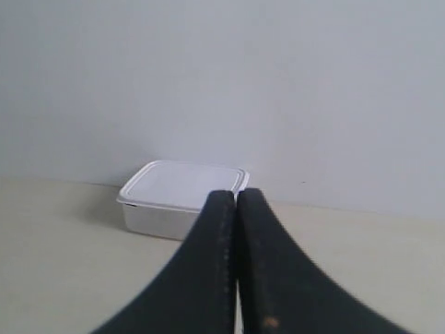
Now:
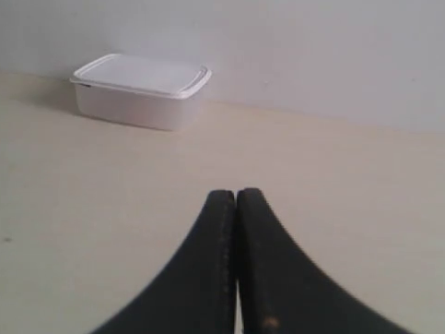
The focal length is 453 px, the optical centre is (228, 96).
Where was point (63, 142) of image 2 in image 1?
[115, 268]
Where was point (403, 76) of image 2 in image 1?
[440, 169]
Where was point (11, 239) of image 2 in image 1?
out of view
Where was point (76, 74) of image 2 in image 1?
[121, 192]
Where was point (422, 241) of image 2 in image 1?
out of view
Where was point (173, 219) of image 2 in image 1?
out of view
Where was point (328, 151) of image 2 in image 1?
[373, 257]
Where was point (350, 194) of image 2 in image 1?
[400, 314]
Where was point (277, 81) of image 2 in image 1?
[314, 179]
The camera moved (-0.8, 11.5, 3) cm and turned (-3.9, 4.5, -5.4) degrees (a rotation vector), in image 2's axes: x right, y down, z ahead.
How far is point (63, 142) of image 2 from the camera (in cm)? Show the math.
Same point in image 1: (115, 268)
Lens distortion: small
Corrected for the turn = (115, 268) rotated by (3.9, -4.5, 5.4) degrees = (65, 224)
Parallax in y = 224 - 142 = 82 px
Pixels from centre = 224 - 96 = 128 px
Depth = (focal length · move down - pixels from centre · move ahead) / parallax = (453 · 11.5 - 128 · 3) / 82 = (5209.5 - 384) / 82 = 4825.5 / 82 = 58.8 cm
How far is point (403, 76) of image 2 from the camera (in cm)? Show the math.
Same point in image 1: (440, 169)
Lens distortion: small
Corrected for the turn = (440, 169) rotated by (3.9, -4.5, 5.4) degrees = (390, 153)
Parallax in y = 153 - 76 = 77 px
Pixels from centre = 153 - 96 = 57 px
Depth = (focal length · move down - pixels from centre · move ahead) / parallax = (453 · 11.5 - 57 · 3) / 77 = (5209.5 - 171) / 77 = 5038.5 / 77 = 65.4 cm
